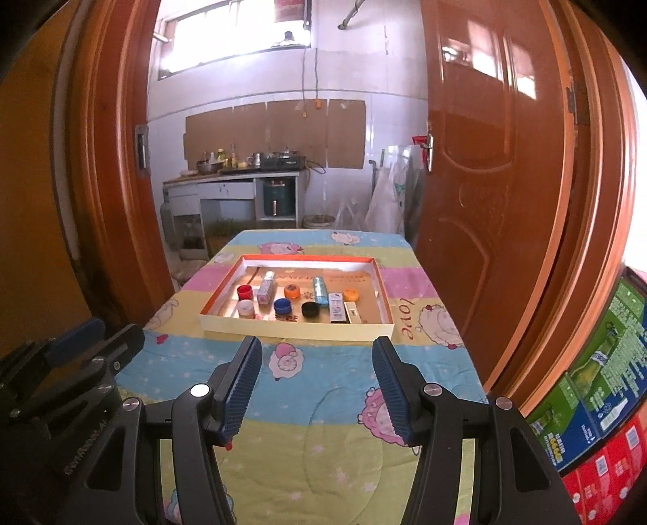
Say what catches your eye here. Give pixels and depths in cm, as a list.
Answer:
- pastel cartoon-sheep cloth (319,404): 26.5 cm

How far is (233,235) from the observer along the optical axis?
2016 mm

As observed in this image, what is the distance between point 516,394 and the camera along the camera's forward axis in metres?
0.46

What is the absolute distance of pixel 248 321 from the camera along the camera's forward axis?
0.35m

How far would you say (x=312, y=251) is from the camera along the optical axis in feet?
2.13

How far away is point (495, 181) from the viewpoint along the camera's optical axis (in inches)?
21.39

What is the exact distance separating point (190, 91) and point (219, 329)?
8.822ft

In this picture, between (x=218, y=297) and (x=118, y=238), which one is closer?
(x=118, y=238)

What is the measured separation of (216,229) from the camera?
2111 mm

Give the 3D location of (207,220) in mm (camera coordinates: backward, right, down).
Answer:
(-1991, -973, -487)

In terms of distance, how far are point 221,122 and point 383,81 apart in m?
1.57

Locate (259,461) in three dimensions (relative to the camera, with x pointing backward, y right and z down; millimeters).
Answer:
(-197, -61, 188)

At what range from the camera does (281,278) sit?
51.2 cm

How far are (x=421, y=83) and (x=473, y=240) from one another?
197.0cm

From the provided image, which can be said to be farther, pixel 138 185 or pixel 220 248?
pixel 220 248

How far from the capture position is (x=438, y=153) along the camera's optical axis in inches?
35.47

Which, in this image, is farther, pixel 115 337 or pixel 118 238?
pixel 118 238

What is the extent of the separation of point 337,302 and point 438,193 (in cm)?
82.7
